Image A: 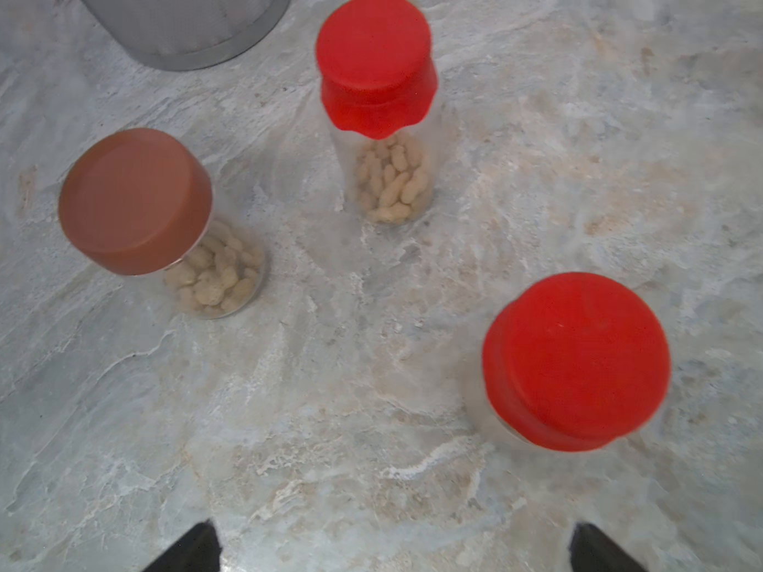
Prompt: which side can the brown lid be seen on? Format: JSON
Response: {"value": "left"}

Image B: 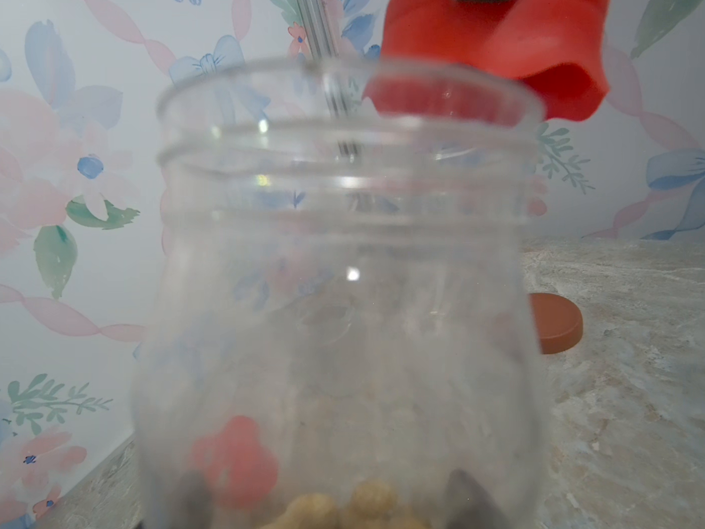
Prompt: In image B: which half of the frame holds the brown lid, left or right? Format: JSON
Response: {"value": "right"}

